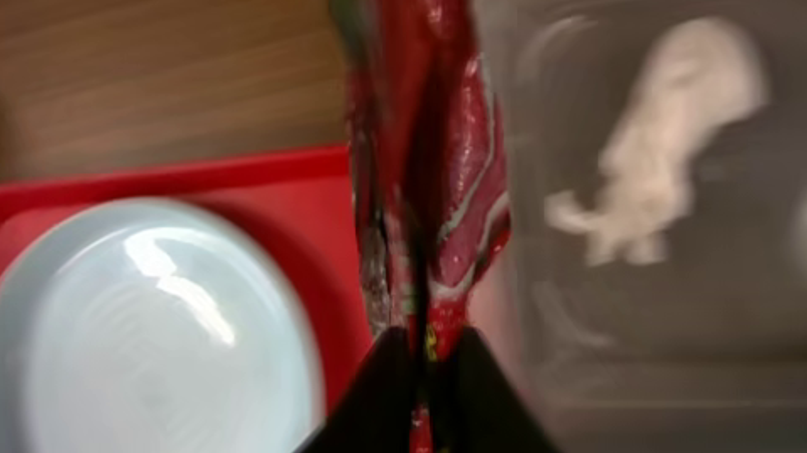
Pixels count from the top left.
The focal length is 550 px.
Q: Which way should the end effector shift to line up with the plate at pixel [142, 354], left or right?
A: Left
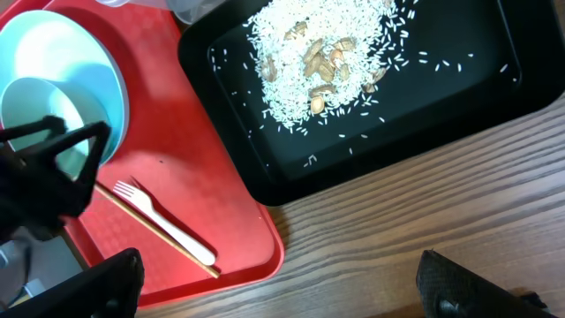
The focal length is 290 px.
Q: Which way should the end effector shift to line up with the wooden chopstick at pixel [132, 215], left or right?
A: Left
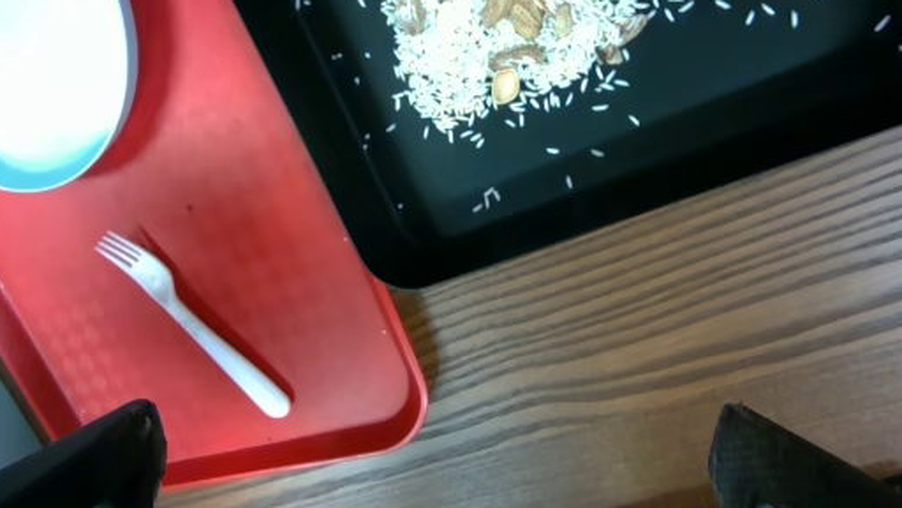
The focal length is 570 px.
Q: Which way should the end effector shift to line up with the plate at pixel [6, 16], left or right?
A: Left
